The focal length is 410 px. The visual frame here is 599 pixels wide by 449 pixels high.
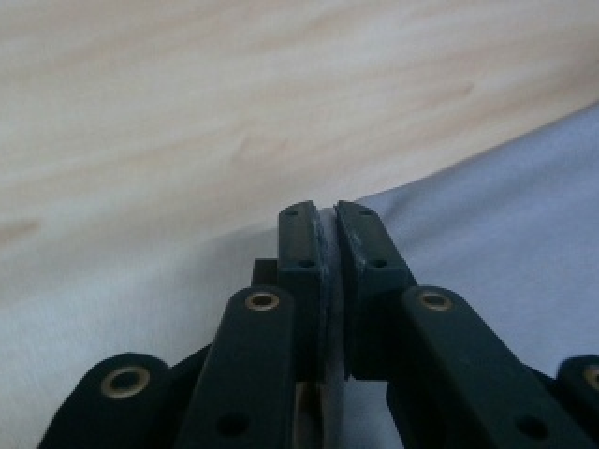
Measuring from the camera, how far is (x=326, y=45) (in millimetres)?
180

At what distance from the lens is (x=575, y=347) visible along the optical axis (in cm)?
10.2

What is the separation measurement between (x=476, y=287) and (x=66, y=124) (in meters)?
0.141

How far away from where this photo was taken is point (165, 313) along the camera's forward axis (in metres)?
0.113

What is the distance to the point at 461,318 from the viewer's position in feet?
0.217

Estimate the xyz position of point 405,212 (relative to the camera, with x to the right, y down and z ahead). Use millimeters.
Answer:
(31, -4, 122)

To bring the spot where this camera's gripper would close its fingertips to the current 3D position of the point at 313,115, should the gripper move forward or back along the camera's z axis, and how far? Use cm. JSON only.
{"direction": "forward", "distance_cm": 4.4}

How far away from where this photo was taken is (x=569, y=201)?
13.5cm

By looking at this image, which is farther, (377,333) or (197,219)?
(197,219)

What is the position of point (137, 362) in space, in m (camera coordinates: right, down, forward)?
(-0.025, 0.021, 0.062)

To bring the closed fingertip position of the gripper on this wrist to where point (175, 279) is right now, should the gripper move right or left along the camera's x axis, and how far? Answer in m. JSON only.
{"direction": "left", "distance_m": 0.042}

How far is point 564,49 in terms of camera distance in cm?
20.6

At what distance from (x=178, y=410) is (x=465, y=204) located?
0.101 meters

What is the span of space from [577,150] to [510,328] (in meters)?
0.085

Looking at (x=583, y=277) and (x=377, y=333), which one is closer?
(x=377, y=333)

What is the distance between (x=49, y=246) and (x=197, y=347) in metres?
0.054

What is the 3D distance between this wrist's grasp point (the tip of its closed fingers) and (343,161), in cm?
4.8

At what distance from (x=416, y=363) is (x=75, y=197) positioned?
4.42 inches

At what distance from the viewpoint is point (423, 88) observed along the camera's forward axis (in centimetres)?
17.5

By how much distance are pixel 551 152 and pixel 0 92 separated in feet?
0.650

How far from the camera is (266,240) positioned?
12.9 centimetres

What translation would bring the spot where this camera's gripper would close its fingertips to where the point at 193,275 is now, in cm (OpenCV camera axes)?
(-3.7, 0.8, 0.6)

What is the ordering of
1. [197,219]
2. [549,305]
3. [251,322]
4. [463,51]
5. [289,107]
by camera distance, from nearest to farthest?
1. [251,322]
2. [549,305]
3. [197,219]
4. [289,107]
5. [463,51]

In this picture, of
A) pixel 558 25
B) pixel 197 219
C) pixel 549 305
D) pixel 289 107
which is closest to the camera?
pixel 549 305

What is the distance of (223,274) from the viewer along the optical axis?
0.397ft

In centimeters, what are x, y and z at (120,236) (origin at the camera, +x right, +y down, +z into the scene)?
(-5.4, 0.4, 12.2)

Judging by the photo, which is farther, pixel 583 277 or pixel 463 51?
pixel 463 51
